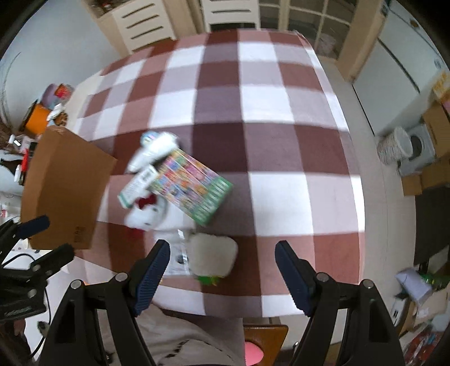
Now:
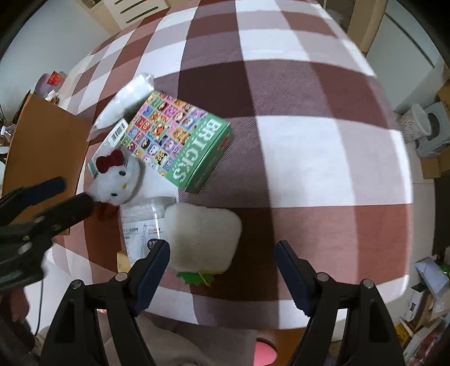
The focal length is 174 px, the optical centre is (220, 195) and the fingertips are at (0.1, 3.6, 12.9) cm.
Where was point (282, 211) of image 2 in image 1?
[263, 238]
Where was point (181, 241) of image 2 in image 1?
[198, 256]
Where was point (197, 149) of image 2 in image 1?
[212, 201]
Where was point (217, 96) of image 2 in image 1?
[222, 153]
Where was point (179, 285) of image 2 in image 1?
[194, 286]
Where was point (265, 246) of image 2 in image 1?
[252, 261]
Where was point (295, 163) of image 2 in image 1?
[273, 206]
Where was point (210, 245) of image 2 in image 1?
[219, 260]
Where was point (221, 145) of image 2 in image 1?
[226, 197]
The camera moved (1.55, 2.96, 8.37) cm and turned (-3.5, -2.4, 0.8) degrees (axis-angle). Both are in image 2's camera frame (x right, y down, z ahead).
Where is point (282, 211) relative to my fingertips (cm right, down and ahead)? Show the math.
Same point in image 1: (263, 238)
Lens distortion: small
Without the rotation = (263, 238) rotated by (3.5, 2.4, -0.8) degrees = (271, 227)
Disparity in y = 227 − 211 = 16 px
Pixels from centre = 227 − 195 = 32 px
Depth = (focal length × move down − pixels from centre × move ahead) / disparity = (174 × 2.96 − 32 × 8.37) / 16 = (515.04 − 267.84) / 16 = 247.2 / 16 = 15.4 cm
Right of the camera ≈ 5.7 cm
Down from the camera ≈ 1.5 cm
From the fingertips = (right, down, depth) − fingertips = (5.7, 1.5, 15.4) − (0.1, 3.6, 12.9) = (5.6, -2.1, 2.5) cm
Is that point where the fingertips would close? no
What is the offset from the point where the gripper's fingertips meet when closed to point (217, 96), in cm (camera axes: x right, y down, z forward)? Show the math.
Same point in image 1: (222, 153)
Lens distortion: too large to triangulate
Depth ≈ 17.4 cm
Right of the camera ≈ -0.4 cm
Down from the camera ≈ -11.2 cm
From the fingertips = (right, down, depth) − fingertips = (-0.4, -11.2, 17.4) − (0.1, 3.6, 12.9) = (-0.5, -14.8, 4.5) cm
Is that point where the fingertips would close? no
